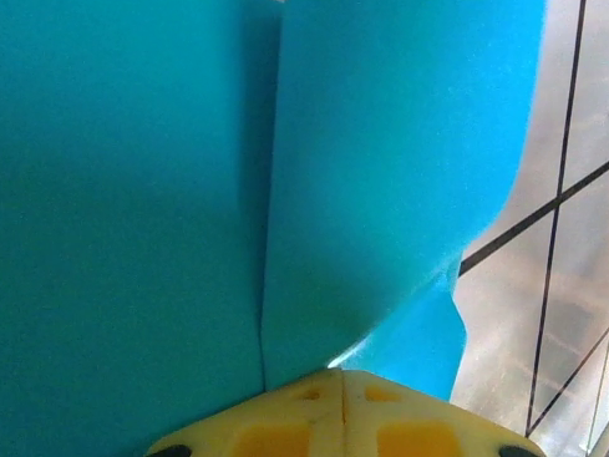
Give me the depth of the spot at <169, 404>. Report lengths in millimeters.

70 mm

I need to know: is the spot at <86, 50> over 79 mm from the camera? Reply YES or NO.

NO

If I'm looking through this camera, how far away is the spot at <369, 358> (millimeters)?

99 mm

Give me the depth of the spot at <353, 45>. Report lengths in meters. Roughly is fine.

0.07 m

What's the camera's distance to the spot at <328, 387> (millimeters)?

81 mm

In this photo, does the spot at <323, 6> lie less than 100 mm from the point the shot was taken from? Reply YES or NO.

YES

